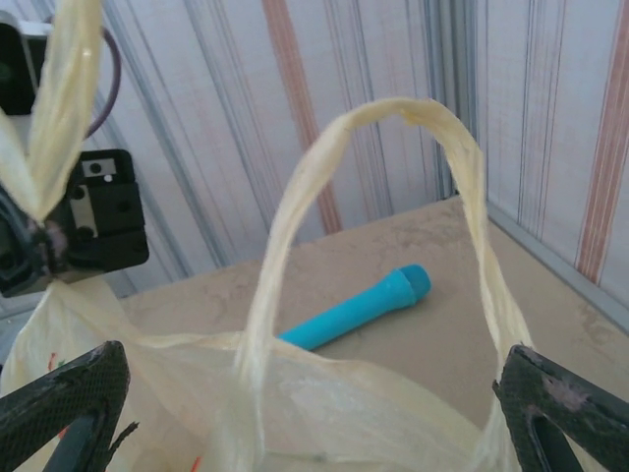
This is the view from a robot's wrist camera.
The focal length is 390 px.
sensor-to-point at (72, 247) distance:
0.19 m
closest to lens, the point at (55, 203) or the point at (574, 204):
the point at (55, 203)
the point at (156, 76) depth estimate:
0.58 m
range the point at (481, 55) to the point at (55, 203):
0.60 m
